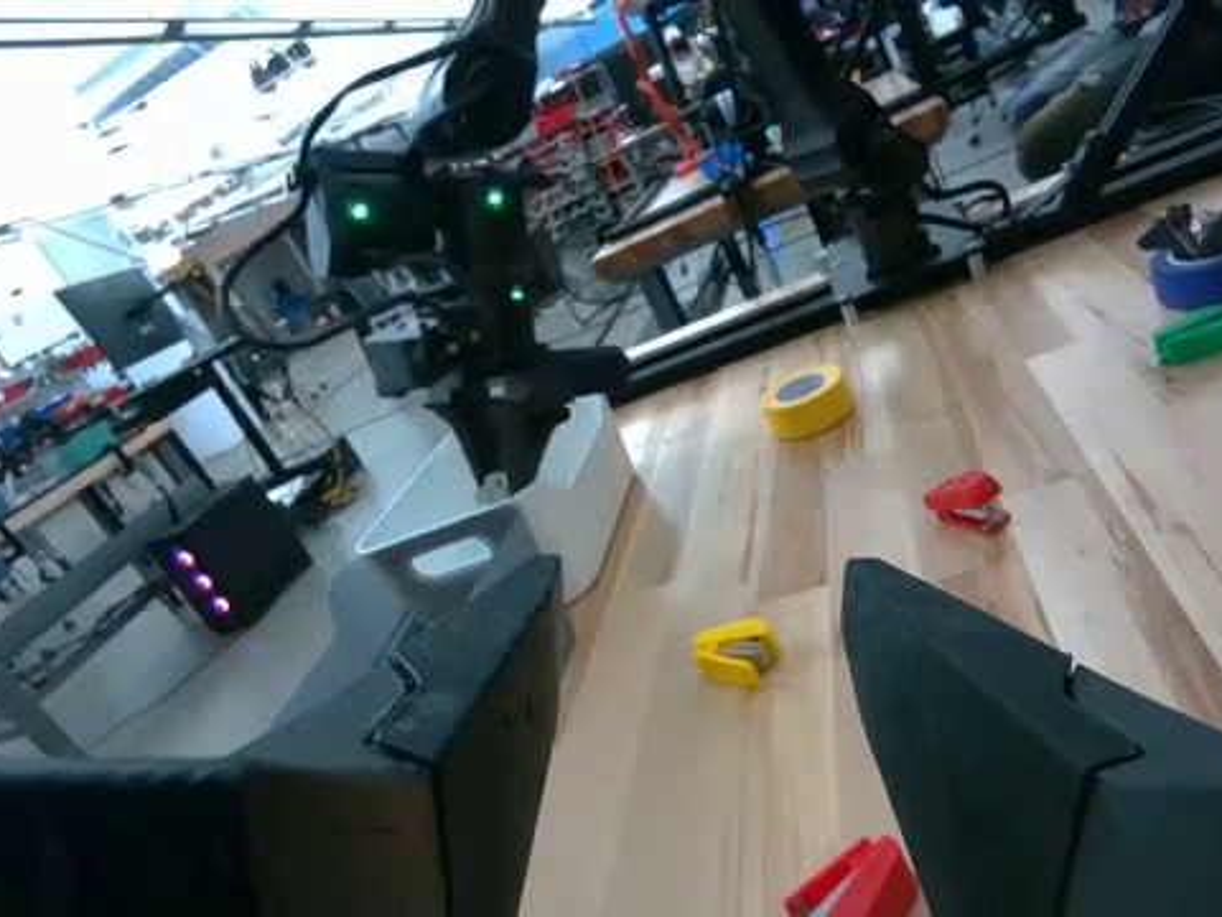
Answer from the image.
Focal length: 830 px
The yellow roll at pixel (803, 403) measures 0.061 m across.
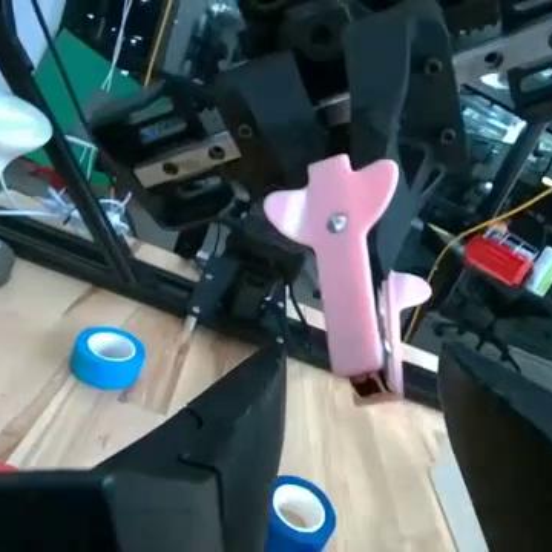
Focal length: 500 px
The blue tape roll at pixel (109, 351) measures 0.058 m across.
